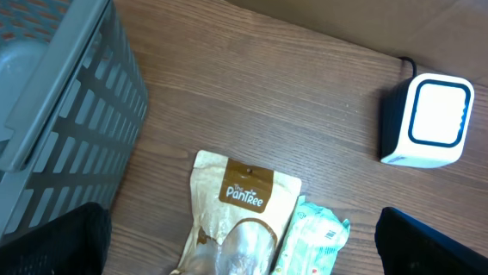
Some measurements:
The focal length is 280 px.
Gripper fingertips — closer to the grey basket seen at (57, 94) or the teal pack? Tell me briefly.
the grey basket
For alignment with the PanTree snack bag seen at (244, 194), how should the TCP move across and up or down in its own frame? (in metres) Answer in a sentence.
It's 0.01 metres to the right and 0.18 metres down in the gripper's frame.
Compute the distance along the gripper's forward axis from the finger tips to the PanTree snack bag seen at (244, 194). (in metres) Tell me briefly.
0.22 metres from the fingertips.
